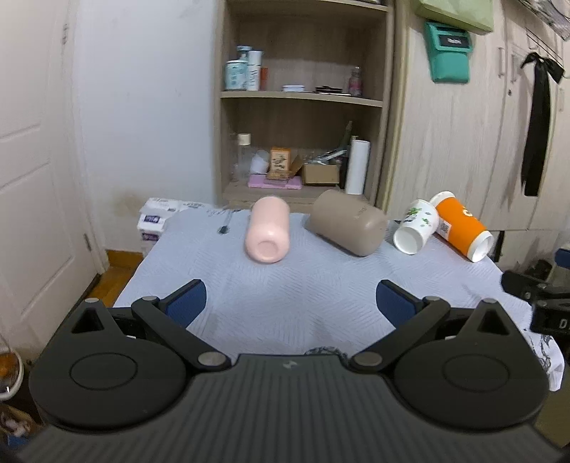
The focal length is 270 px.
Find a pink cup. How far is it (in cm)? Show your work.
Pixel: (268, 232)
Endpoints: (248, 229), (288, 229)
Apparent size = 288 − 248 = 40 px
Physical size ≈ 5.5 cm
Depth = focal length × physical size ÷ apparent size = 270 × 5.5 ÷ 40 = 37.1 cm
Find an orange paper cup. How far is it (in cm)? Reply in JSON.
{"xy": [466, 233], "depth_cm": 38.8}
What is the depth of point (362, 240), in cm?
36.7
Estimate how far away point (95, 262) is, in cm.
124.1
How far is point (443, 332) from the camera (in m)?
0.080
